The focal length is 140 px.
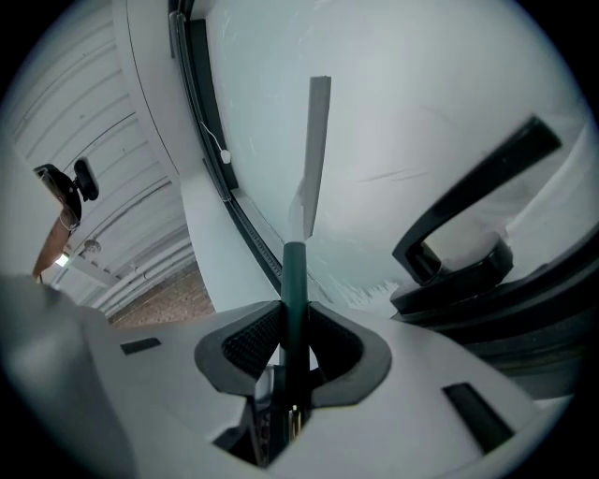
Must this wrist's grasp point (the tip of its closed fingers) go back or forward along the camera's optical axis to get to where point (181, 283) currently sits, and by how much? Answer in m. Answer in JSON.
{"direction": "forward", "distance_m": 1.353}

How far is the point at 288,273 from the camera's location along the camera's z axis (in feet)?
0.361

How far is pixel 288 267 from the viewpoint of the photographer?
11.2cm

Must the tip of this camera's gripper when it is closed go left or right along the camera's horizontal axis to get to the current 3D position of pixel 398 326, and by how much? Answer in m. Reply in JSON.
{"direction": "right", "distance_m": 0.062}

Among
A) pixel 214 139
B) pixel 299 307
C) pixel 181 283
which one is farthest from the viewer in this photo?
pixel 181 283

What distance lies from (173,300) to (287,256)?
213.9cm

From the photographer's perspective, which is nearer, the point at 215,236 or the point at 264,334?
the point at 264,334

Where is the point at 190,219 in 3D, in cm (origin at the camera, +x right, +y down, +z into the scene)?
(-62.6, -9.4, 71.0)

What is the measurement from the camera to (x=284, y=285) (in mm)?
108

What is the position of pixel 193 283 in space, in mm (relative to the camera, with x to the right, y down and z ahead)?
(-1295, 593, 1479)

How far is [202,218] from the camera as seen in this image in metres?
0.710

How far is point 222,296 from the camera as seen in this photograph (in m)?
0.508

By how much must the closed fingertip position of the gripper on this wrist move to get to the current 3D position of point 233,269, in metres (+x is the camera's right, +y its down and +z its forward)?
(-0.266, 0.095, 0.458)

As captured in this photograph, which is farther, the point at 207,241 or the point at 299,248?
the point at 207,241

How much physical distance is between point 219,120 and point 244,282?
0.673 m

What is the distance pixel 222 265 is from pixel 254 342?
59.5cm

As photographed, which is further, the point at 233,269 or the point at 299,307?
the point at 233,269

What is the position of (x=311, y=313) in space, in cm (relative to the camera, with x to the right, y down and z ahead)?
(1.0, 5.9, 9.7)

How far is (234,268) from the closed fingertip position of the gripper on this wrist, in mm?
538

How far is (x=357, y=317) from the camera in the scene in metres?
0.075

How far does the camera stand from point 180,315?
1268mm

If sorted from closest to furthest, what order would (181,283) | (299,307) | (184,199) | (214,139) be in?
(299,307), (214,139), (184,199), (181,283)

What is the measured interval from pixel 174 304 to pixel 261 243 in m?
1.788

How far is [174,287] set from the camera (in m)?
1.428

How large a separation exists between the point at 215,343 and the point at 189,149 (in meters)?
1.478

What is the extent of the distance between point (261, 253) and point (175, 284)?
1.796 metres

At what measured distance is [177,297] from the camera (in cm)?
137.4
